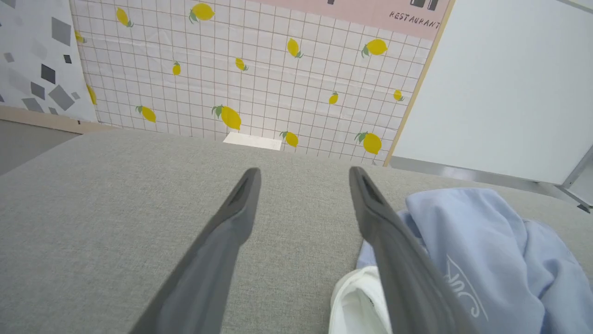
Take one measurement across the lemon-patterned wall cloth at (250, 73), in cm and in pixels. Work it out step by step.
True size ~ 123.8 cm
Edges: (79, 47), (409, 98)
Size in the image = sqrt((409 - 79)**2 + (98 - 47)**2) = 334 px
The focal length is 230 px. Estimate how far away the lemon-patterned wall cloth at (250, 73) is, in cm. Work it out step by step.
Depth = focal length * true size / size in the image = 230 * 123.8 / 334 = 85.3 cm
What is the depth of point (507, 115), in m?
1.038
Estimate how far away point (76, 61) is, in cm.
81.3
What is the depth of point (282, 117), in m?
0.905
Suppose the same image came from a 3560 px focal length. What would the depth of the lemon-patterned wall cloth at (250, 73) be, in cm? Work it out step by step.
Depth = focal length * true size / size in the image = 3560 * 123.8 / 334 = 1319.5 cm
